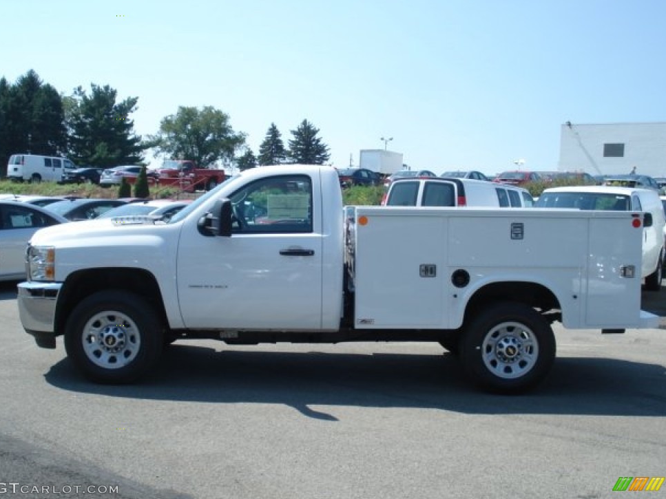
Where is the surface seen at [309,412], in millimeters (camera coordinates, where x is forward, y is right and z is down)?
(6263, -206, 1439)

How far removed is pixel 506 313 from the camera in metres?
6.86

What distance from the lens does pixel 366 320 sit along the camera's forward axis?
6.85m

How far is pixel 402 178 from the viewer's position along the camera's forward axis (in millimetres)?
15080

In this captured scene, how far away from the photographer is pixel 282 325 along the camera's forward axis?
22.5ft

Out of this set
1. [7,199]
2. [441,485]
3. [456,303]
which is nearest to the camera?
[441,485]

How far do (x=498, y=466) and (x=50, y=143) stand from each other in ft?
262

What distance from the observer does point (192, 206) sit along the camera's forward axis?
7.12m

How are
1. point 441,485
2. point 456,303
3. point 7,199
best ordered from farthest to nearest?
point 7,199 → point 456,303 → point 441,485

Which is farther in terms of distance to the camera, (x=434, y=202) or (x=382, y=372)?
(x=434, y=202)

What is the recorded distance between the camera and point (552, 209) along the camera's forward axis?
6913 mm

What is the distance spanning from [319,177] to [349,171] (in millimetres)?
33073

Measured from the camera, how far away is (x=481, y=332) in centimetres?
686

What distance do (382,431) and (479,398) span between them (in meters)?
1.49

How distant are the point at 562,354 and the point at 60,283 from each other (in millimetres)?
6027

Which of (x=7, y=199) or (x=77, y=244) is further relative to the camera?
(x=7, y=199)

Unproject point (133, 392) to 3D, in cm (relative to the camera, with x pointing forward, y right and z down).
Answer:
(674, -190, 136)

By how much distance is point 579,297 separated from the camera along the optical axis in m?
6.90

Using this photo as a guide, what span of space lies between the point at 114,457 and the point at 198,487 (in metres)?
0.83

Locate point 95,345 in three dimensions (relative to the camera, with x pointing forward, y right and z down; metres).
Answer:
(6.90, -2.31, 0.94)

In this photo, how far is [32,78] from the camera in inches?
3068

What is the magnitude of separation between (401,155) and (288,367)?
160 feet

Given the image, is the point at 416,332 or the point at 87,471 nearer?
the point at 87,471
